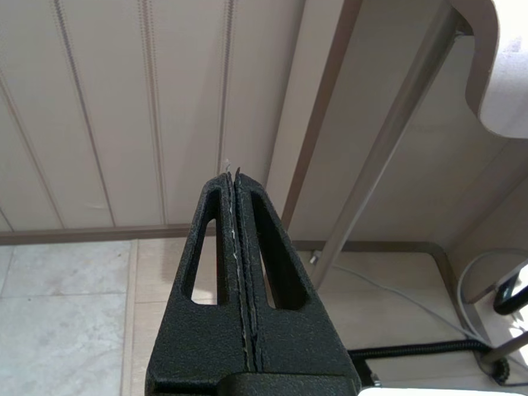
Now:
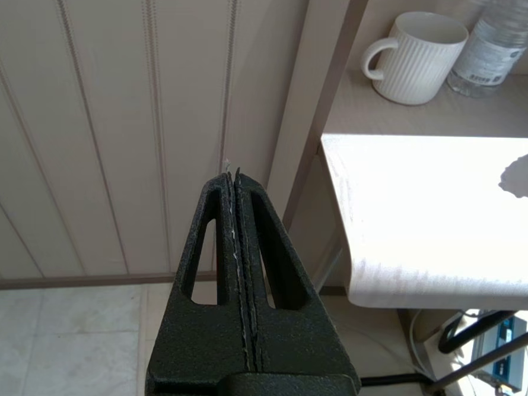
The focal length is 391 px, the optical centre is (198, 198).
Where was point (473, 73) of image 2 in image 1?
out of view
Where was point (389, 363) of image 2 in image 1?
[433, 328]
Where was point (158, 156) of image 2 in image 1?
[145, 33]
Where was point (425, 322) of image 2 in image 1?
[475, 281]
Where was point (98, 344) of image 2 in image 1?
[77, 307]
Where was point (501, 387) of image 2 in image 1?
out of view
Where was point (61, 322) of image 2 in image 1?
[32, 282]
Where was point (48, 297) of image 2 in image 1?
[18, 254]
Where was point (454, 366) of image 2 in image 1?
[513, 332]
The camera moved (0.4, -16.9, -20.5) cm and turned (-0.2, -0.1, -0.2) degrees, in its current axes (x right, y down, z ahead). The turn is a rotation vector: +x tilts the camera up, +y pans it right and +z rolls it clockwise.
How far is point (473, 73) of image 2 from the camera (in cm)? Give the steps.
In image 1: out of view, so can't triangulate
Depth by eye ≈ 56.9 cm
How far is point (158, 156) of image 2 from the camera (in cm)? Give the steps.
In image 1: (145, 33)
Lens distortion: small
Without the rotation = (145, 33) rotated by (0.2, 0.1, 0.2) degrees = (146, 31)
Disparity in y = 31 − 156 = -125 px
Pixels from centre = 31 − 198 = -167 px
Depth = (focal length × move down − pixels from centre × move ahead) ÷ disparity = (391 × (-16.9) − (-167) × (-20.5)) ÷ (-125) = (-6607.9 − 3423.5) ÷ (-125) = -10031.4 ÷ (-125) = 80.3 cm
